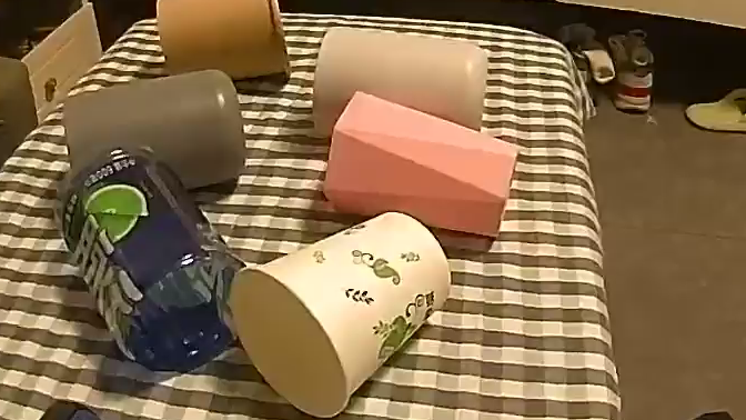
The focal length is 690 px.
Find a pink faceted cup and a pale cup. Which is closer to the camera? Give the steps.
Pink faceted cup: pixel (417, 162), depth ≈ 35.6 cm
Pale cup: pixel (401, 79), depth ≈ 40.5 cm
Comparison: 35.6 < 40.5
Answer: pink faceted cup
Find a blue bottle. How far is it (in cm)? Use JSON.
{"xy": [151, 262], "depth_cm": 27.7}
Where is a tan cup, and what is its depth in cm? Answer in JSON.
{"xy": [223, 23], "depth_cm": 46.3}
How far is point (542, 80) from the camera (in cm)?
51.8
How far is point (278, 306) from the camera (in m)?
0.270
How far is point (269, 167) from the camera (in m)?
0.434
